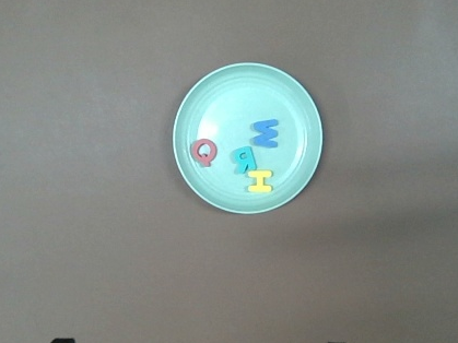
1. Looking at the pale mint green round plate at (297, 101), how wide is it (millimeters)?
200 millimeters
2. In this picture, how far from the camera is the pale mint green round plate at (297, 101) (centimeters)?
56.7 centimeters
